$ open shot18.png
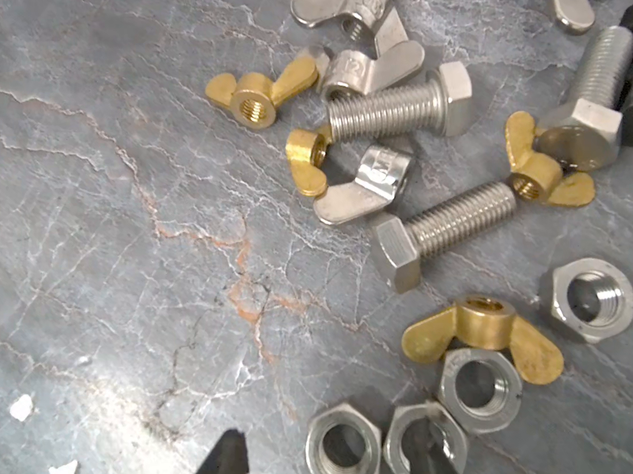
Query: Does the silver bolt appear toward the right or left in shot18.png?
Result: Right.
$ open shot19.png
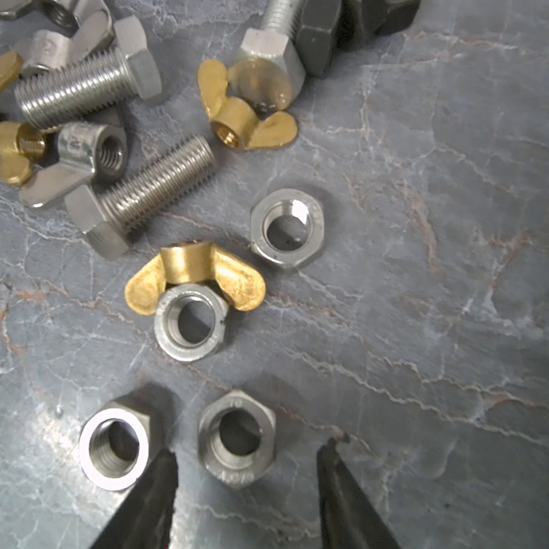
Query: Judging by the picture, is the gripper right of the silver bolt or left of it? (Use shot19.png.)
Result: Right.
